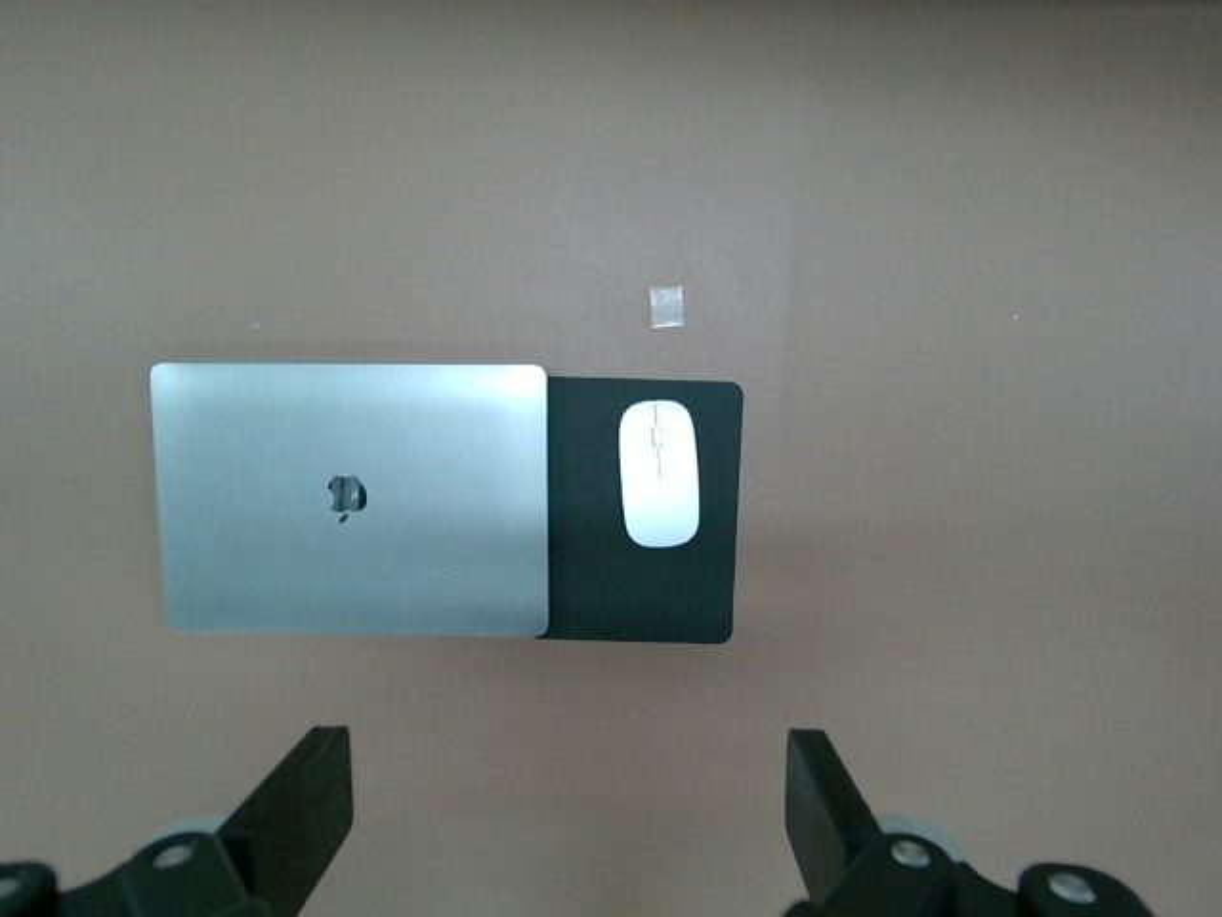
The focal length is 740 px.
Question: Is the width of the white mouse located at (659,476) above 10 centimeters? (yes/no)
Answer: No.

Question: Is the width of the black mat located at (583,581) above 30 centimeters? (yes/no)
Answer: No.

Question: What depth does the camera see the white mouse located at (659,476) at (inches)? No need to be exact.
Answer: 22

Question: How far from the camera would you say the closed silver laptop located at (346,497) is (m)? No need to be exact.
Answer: 0.57

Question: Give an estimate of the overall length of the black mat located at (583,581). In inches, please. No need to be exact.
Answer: 8

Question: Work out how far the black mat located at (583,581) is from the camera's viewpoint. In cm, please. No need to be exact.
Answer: 58

